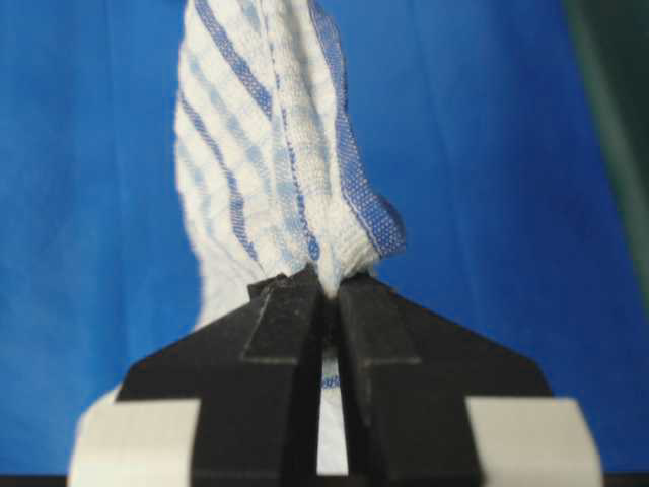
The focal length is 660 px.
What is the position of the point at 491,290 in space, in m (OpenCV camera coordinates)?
(0.139, 0.031, 0.536)

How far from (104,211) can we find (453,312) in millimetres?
283

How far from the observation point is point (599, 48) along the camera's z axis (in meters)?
0.602

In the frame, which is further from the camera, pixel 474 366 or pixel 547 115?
pixel 547 115

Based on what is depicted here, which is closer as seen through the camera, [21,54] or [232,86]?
[232,86]

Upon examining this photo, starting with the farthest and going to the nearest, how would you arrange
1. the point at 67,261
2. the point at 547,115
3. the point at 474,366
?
the point at 547,115, the point at 67,261, the point at 474,366

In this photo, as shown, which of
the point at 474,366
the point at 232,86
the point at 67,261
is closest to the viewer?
the point at 474,366

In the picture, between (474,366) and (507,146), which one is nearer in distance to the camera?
(474,366)

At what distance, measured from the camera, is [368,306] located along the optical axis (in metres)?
0.115

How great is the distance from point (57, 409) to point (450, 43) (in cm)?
45.3

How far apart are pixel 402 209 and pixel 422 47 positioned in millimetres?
163

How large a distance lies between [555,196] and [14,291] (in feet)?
1.449

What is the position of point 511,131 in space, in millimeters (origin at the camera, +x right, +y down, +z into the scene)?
(170, -108, 586)

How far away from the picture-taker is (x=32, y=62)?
531mm

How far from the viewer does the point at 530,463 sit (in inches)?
3.01

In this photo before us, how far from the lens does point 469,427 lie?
0.077m

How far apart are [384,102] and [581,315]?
0.797ft

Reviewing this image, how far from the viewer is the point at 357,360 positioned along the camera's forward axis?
0.320 ft

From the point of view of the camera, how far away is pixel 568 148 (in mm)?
589

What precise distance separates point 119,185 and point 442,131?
276 millimetres

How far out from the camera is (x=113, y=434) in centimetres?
7.8

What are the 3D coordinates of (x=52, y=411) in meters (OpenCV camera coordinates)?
(-0.185, 0.109, 0.455)

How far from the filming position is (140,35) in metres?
0.555
